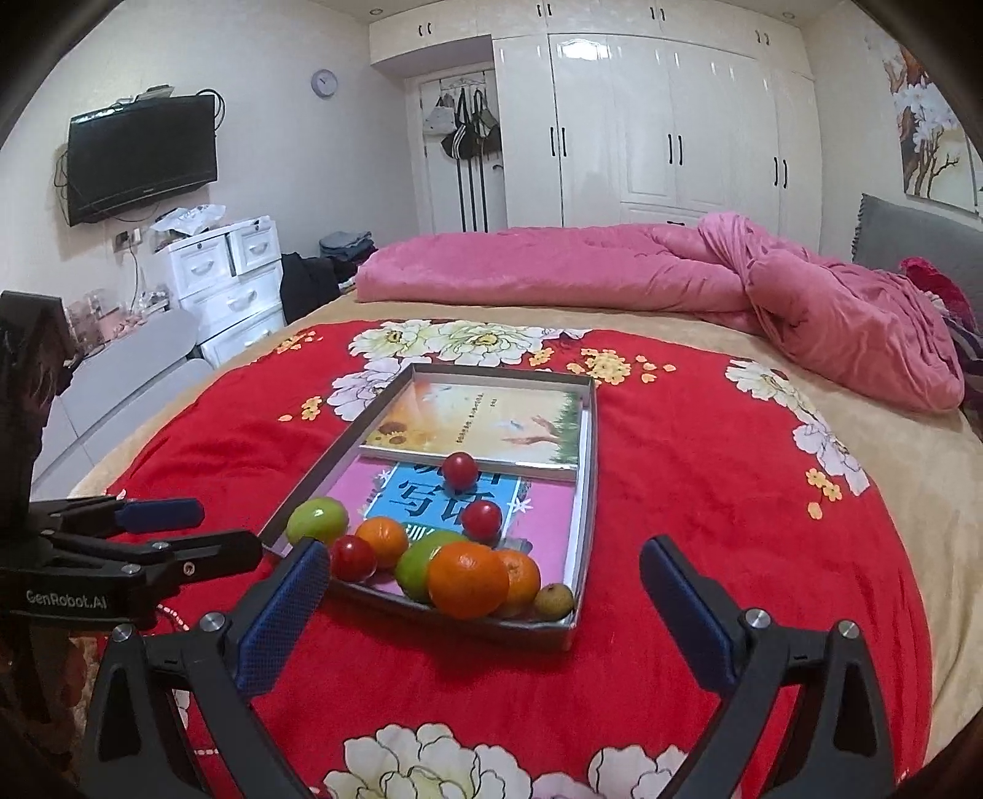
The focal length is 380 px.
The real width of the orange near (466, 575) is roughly 4.0 cm.
